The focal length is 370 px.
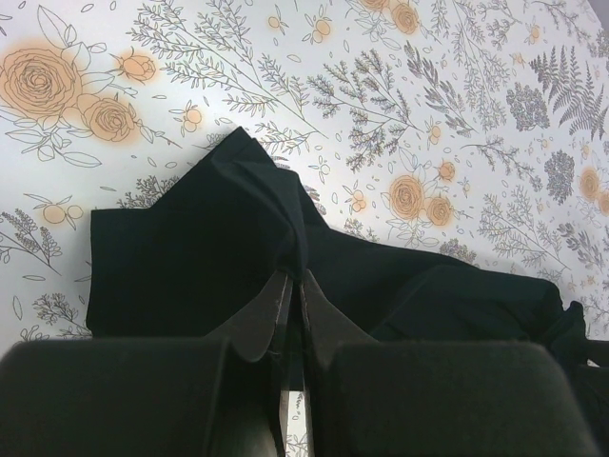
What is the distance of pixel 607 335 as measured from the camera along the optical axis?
18.47 inches

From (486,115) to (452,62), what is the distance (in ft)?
0.21

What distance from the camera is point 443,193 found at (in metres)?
0.35

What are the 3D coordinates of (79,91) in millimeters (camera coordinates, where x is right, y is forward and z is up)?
(-133, 225, 85)

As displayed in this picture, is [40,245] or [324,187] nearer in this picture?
[40,245]

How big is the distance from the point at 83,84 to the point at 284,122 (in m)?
0.13

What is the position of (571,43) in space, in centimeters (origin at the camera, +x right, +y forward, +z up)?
(32.4, 43.5, 22.2)

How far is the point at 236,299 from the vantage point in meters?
0.25

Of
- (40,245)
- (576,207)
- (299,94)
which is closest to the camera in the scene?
(40,245)

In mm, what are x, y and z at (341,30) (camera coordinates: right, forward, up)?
(36, 303, 164)

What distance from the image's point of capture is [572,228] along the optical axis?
437mm

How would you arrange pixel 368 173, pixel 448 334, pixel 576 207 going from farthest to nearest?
pixel 576 207
pixel 448 334
pixel 368 173

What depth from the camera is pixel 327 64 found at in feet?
0.98

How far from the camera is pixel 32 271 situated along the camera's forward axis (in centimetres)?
21.5

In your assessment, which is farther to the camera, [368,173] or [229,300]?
[368,173]

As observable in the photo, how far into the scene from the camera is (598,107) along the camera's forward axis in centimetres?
45.9

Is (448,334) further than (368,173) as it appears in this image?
Yes

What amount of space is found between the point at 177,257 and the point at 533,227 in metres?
0.38

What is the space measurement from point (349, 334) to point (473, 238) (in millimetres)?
326

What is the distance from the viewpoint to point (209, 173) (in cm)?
23.5

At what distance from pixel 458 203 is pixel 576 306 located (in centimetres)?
16.7

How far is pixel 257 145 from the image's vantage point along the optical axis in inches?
10.44

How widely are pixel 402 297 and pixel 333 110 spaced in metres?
0.16
